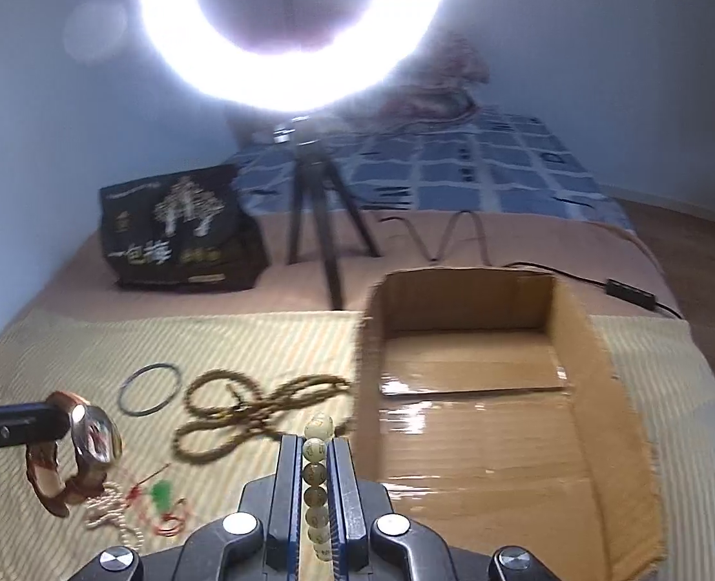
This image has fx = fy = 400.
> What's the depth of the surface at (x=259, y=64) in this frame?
329 millimetres
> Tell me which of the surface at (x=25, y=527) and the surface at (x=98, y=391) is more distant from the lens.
the surface at (x=98, y=391)
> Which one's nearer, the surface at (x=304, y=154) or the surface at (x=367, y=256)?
the surface at (x=304, y=154)
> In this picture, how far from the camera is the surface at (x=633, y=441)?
189 millimetres
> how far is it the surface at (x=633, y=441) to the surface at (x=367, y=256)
382 millimetres
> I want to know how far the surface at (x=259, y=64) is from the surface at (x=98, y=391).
368 millimetres
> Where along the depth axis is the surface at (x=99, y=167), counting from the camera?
694 millimetres
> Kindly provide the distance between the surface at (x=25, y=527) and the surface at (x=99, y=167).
730 millimetres
